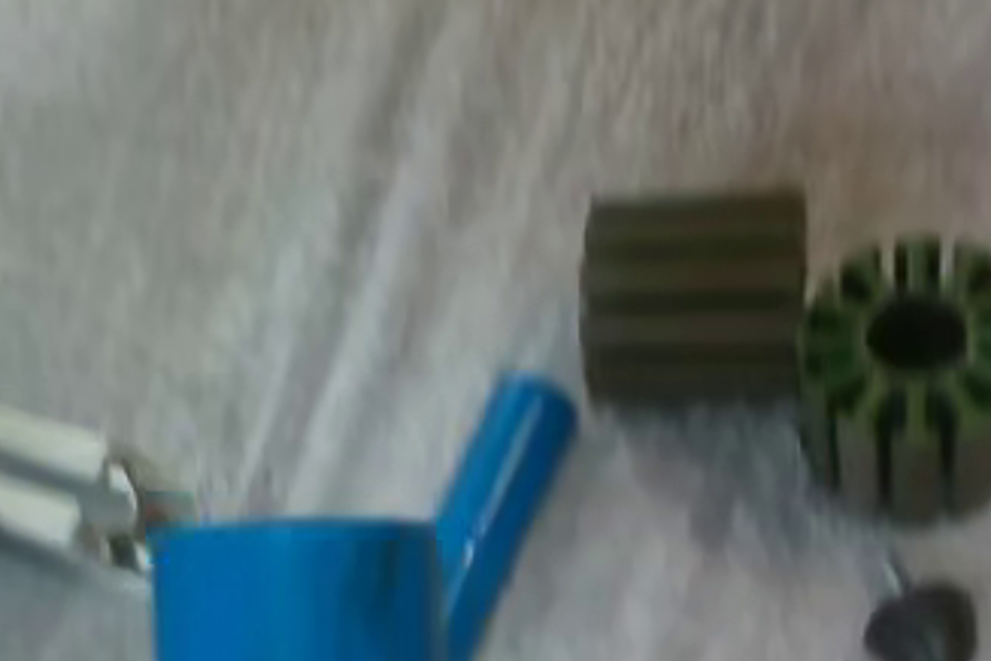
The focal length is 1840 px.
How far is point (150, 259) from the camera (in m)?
0.44
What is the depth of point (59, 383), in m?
0.43
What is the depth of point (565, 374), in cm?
39.2
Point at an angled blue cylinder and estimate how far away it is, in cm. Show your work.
Pixel: (528, 422)
Edge pixels: (444, 506), (521, 540)
Apparent size = √((521 - 444)² + (540 - 506)²) = 84 px
Actual size ≈ 1.7 cm
Distance from the camera = focal length × actual size / apparent size = 1840 × 1.7 / 84 = 37.2 cm
